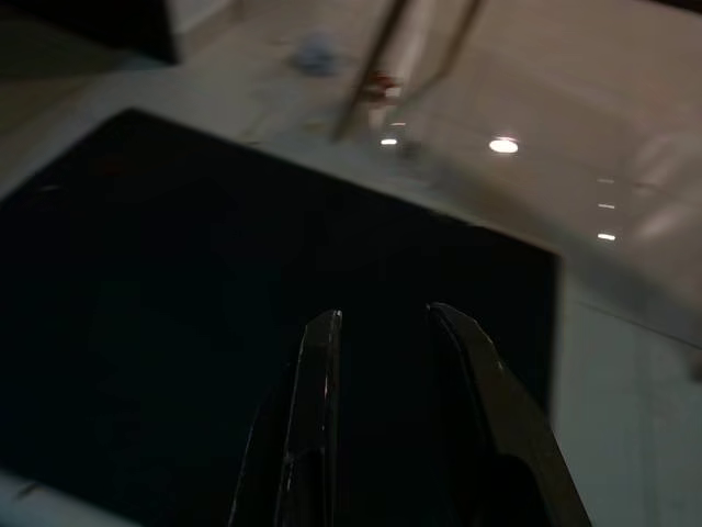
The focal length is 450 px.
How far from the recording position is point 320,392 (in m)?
0.076

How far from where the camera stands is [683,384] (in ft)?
3.012

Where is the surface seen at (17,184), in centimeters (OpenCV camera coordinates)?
(-72.0, -15.6, 96.3)

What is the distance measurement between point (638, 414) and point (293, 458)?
1037 millimetres

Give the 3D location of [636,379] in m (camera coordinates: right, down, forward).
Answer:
(0.589, 0.251, 0.912)

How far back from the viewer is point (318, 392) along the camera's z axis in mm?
75

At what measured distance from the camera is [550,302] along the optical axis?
943 millimetres

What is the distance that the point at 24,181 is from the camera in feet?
3.179

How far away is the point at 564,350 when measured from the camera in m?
0.907

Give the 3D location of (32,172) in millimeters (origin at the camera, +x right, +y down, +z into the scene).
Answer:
(-703, -186, 985)

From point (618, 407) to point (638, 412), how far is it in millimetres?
50

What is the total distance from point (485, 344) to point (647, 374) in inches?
41.41

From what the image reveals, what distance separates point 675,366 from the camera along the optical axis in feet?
3.084

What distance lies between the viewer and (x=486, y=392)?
0.073 metres

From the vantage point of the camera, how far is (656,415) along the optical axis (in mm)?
882
